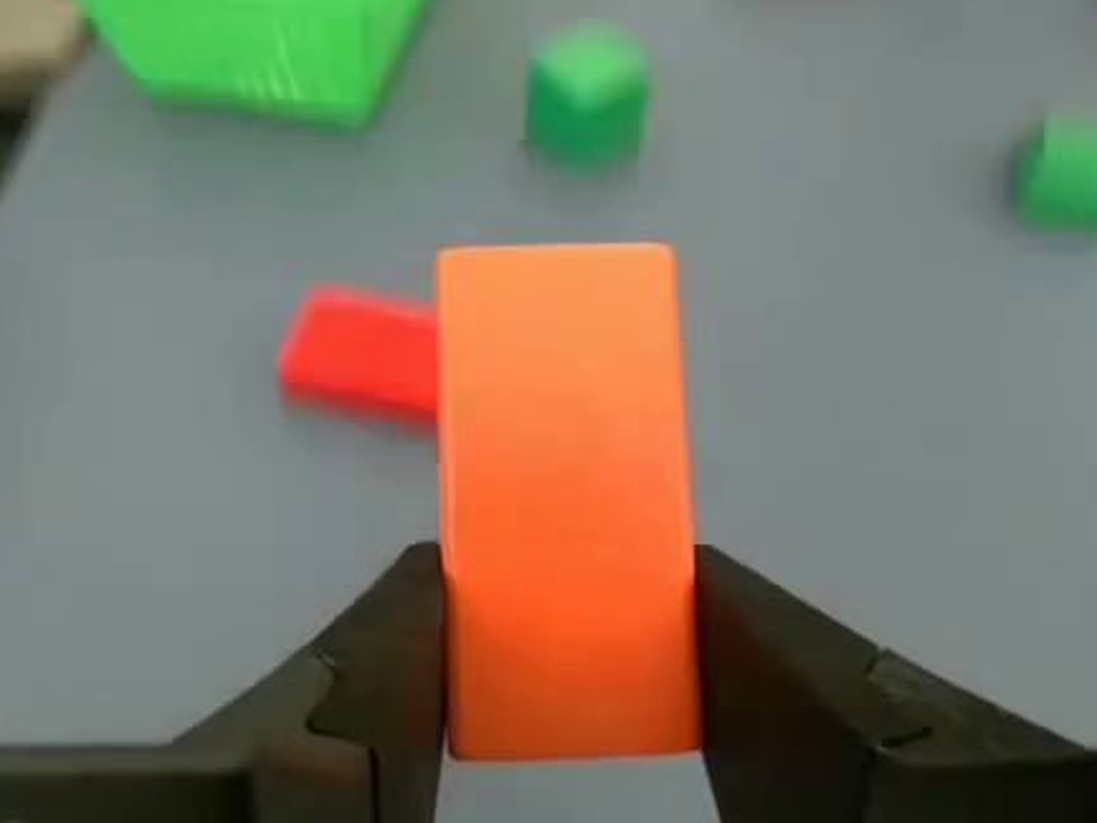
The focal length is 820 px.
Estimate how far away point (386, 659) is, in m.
0.071
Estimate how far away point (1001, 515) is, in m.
0.208
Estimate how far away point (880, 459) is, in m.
0.217
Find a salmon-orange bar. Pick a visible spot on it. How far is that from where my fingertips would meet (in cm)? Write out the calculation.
Where the fingertips would meet: pixel (557, 577), depth ≈ 10.9 cm
Salmon-orange bar: pixel (563, 492), depth ≈ 9.0 cm
Forward = object depth − fingertip depth = 9.0 − 10.9 = -1.9 cm
Right of the fingertips ≈ -0.1 cm
Down from the fingertips ≈ -1.2 cm
Total distance = √(forward² + right² + down²) = √((-1.9)² + (-0.1)² + (-1.2)²) = 2.2 cm
